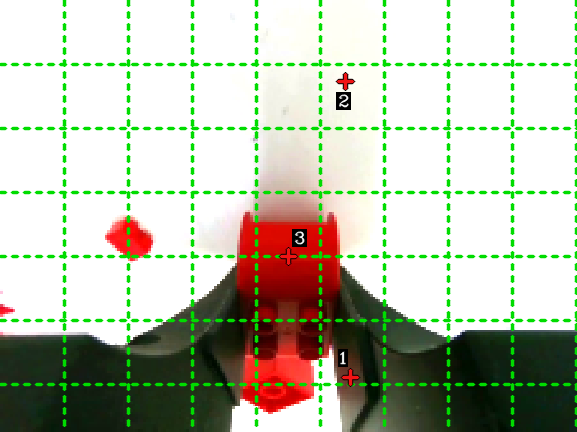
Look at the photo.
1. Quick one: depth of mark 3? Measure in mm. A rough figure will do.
114 mm.
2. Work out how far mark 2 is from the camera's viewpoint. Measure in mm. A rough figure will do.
110 mm.
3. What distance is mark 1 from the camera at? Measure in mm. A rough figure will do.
93 mm.
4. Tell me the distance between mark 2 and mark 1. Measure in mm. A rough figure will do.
86 mm.
